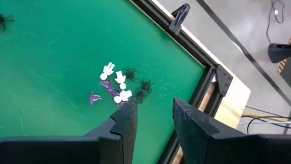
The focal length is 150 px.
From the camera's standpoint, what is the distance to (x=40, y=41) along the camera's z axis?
0.242m

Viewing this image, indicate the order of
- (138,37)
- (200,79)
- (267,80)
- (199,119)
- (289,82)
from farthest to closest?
(289,82) → (267,80) → (200,79) → (138,37) → (199,119)

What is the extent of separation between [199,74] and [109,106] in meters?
0.230

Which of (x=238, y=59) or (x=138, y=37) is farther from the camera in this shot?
(x=238, y=59)

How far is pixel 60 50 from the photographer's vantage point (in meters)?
0.253

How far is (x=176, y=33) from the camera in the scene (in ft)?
1.058

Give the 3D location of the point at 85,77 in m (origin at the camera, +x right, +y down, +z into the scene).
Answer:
(-0.106, -0.007, 0.267)

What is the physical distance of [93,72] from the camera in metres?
0.273

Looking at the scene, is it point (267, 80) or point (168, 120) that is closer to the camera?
point (168, 120)

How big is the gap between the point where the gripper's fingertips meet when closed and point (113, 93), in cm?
18.7

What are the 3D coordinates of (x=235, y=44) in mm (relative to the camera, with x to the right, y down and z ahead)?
(1028, -406, 1644)

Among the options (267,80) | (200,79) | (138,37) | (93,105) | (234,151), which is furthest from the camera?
(267,80)

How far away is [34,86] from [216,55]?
1.626 m

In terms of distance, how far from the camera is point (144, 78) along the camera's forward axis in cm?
31.0

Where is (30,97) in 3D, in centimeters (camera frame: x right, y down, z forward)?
(-18.1, 2.6, 23.5)

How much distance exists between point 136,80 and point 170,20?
15.2cm

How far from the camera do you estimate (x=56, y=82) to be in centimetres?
24.9

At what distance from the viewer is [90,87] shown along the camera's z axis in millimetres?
270

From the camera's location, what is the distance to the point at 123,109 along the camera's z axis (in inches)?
3.37

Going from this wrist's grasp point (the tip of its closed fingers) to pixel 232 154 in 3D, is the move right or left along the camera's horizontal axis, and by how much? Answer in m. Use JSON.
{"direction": "right", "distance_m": 0.017}

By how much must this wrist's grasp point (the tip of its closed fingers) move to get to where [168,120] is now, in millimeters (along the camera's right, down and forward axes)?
(44, 69, 221)

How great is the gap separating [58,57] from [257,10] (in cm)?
234.3

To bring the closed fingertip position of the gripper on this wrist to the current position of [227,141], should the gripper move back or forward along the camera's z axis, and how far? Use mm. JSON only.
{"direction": "back", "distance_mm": 60}

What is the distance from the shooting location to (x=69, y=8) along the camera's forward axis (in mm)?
261

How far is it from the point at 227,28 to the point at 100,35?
68.25 inches

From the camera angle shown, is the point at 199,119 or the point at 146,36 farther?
the point at 146,36

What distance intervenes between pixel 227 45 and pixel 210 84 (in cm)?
148.2
